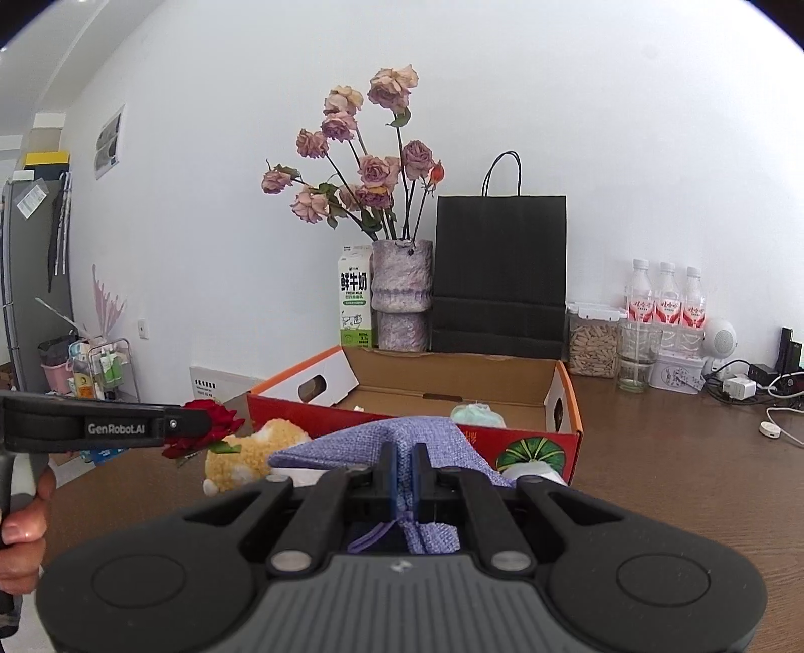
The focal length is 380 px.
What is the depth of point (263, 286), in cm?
104.0
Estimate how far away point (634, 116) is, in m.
0.550
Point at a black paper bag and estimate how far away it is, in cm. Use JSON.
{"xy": [500, 274], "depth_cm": 66.7}
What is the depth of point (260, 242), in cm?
100.6
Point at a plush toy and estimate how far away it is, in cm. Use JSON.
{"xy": [252, 455], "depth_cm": 30.2}
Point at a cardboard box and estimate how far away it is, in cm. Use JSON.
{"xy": [533, 442], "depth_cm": 29.4}
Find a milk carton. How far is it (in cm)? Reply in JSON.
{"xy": [356, 309], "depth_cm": 82.2}
